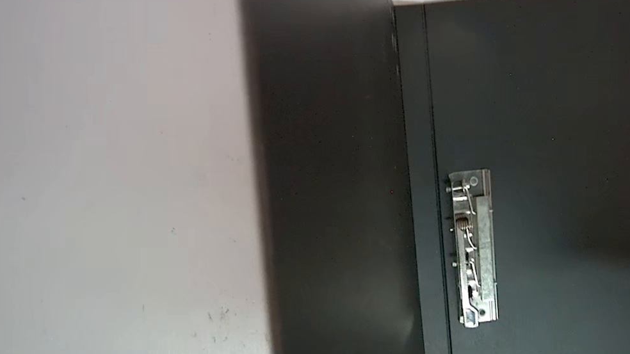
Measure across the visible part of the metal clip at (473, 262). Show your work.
Actual size ≈ 10.2 cm
Edge pixels: (468, 171), (477, 326)
Size in the image = √((477 - 468)² + (326 - 171)²) = 155 px
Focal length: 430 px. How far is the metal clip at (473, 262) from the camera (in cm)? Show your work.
Depth = focal length × actual size / size in the image = 430 × 10.2 / 155 = 28.3 cm
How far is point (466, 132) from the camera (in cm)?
28.4
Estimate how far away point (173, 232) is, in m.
0.282
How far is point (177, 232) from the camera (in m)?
0.282
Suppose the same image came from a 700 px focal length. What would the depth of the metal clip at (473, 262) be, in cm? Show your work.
Depth = focal length × actual size / size in the image = 700 × 10.2 / 155 = 46.1 cm
